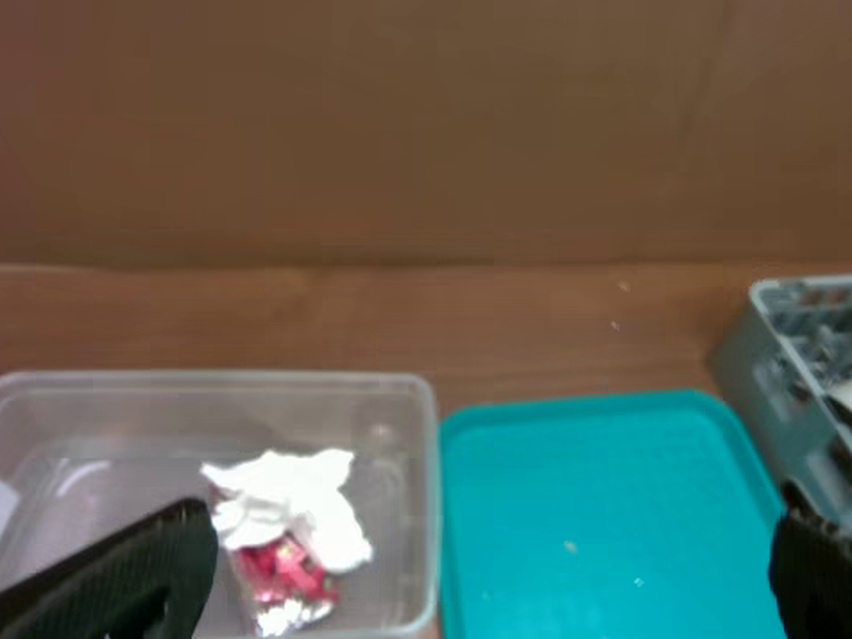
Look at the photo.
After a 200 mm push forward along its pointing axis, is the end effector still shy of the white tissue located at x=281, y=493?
Yes.
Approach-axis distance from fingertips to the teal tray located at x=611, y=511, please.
~30.9 cm.
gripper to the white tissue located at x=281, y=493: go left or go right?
Left.
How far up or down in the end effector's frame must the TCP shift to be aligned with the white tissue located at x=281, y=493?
22.6 cm down.
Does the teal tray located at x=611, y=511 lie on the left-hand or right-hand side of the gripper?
Right.
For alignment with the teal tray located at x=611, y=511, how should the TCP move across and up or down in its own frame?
10.0 cm right; 29.4 cm down.
